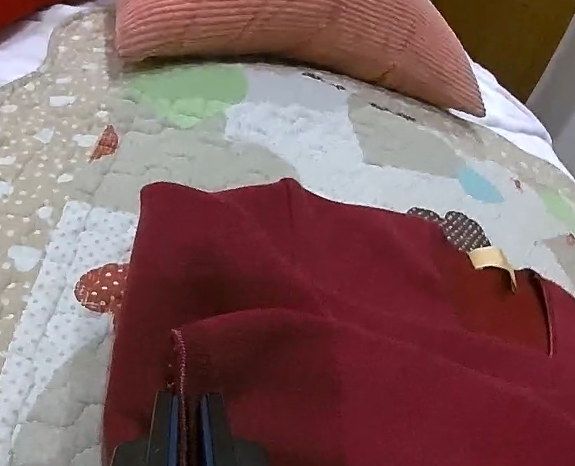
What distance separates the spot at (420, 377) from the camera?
17.2 centimeters.
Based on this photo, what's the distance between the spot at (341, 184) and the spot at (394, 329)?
12.1 centimeters.
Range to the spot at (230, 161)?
25.7 centimeters.
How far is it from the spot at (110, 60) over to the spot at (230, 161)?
13.8 centimeters.
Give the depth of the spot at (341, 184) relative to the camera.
28.3 centimeters.
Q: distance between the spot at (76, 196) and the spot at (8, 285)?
6.3 centimeters.
